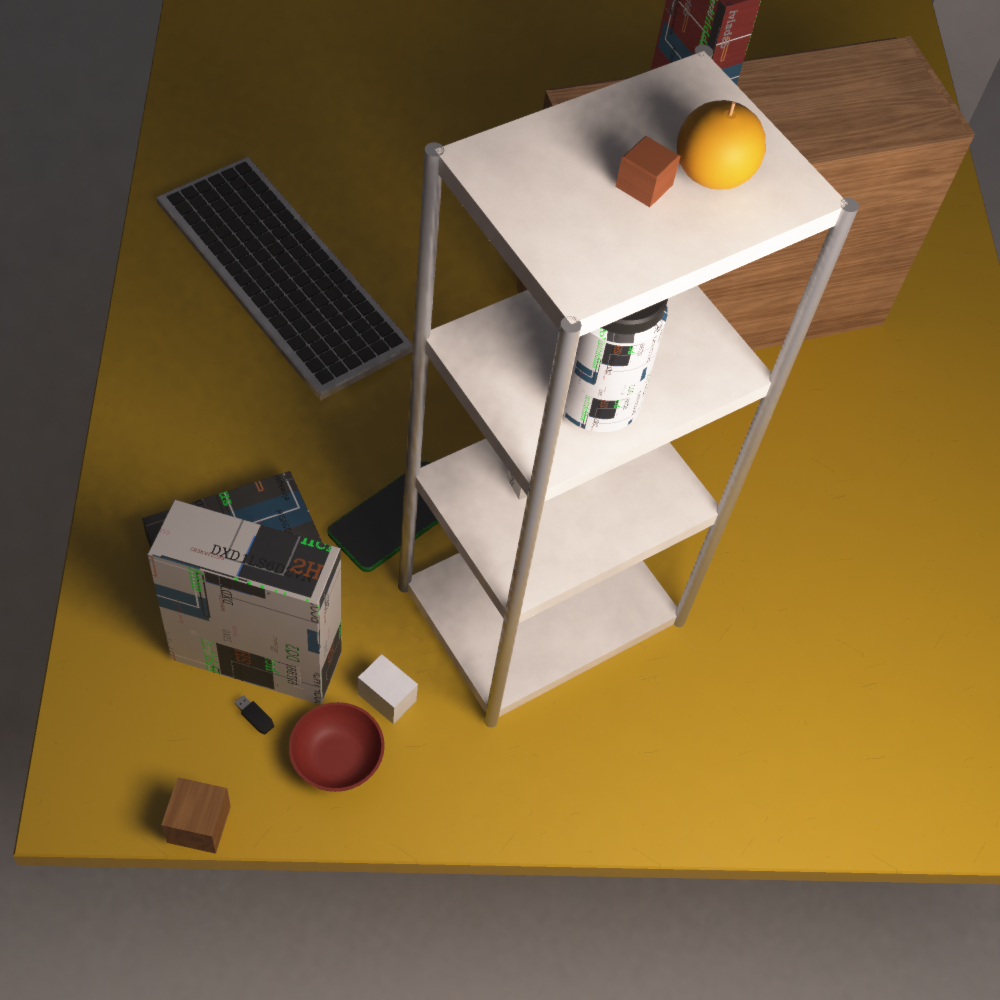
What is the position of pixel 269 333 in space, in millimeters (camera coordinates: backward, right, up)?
(-1669, -264, 191)

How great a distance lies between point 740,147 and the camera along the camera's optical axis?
3.158 feet

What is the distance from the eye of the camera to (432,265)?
43.08 inches

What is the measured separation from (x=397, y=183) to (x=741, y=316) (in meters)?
0.476

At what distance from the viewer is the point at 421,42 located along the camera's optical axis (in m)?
1.976

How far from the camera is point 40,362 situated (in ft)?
8.770

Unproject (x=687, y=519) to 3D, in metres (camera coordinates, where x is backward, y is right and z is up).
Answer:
(-1.337, 0.172, -0.018)

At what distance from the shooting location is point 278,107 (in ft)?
6.183

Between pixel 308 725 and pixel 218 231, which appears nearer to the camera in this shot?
pixel 308 725

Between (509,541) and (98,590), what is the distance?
459mm

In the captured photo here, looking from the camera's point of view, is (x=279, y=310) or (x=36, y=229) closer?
(x=279, y=310)

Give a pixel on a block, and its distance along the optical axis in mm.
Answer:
(387, 689), 1414 mm

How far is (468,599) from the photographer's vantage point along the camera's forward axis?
150.0 cm

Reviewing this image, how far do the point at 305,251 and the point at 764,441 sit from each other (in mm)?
585

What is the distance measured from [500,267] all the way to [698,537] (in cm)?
43.0

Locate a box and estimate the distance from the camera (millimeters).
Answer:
[248, 600], 1297 millimeters

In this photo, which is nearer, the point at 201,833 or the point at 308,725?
the point at 201,833

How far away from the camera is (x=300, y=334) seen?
1.670 m

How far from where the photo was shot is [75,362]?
8.793 ft
